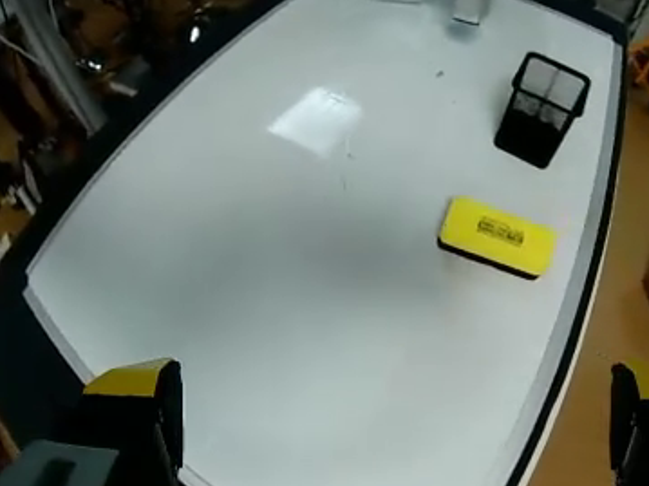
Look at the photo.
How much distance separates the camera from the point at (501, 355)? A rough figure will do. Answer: 305 mm
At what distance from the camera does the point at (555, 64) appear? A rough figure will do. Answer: 321 mm
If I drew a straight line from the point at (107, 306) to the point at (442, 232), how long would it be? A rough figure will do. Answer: 366 mm
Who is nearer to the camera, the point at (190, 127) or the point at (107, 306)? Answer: the point at (107, 306)
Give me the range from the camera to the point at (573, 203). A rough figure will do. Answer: 356 mm
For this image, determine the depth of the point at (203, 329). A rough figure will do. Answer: 352 mm
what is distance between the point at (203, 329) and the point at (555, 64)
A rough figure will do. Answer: 457 mm
